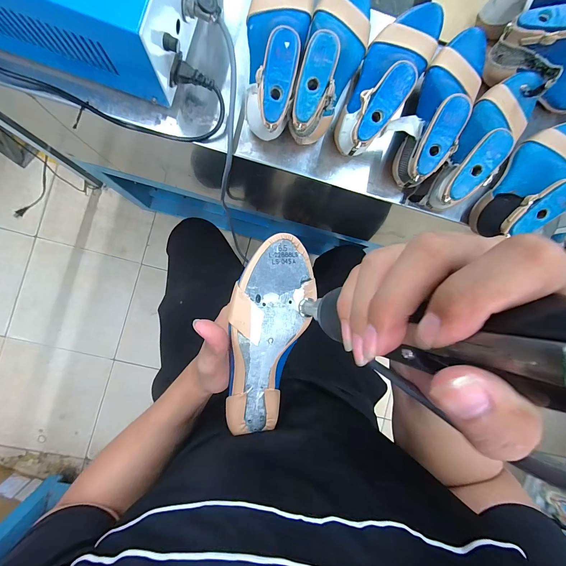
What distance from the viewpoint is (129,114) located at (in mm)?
404

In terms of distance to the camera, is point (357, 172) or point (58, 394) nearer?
point (357, 172)

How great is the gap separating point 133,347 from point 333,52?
1225 millimetres

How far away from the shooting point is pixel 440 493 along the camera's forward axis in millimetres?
246

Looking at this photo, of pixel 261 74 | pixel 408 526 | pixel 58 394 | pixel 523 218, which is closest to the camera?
pixel 408 526

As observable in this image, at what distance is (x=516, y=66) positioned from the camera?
43.4 cm

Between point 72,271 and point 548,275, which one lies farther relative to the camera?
point 72,271

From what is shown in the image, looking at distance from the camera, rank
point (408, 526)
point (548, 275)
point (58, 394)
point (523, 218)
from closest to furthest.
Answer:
point (548, 275), point (408, 526), point (523, 218), point (58, 394)

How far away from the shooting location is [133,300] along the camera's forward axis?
3.767 feet

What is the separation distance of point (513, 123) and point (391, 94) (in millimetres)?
247

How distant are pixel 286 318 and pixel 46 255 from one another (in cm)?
129.6

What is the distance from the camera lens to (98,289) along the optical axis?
112.8 cm

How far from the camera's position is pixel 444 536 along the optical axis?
20.5cm

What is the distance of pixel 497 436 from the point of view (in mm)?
89

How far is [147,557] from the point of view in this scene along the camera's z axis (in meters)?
0.178

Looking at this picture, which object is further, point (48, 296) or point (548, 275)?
point (48, 296)

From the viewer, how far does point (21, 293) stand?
1093mm

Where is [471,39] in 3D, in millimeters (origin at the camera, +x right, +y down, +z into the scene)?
(288, -373, 421)

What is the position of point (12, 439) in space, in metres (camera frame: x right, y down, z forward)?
(-1.061, 0.612, 1.078)

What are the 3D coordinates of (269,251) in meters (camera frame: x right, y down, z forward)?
(-0.013, -0.030, 0.269)

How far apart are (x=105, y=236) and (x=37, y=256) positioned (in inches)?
10.80

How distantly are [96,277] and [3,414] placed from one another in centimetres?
63.7

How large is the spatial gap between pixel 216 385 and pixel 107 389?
110.6 cm
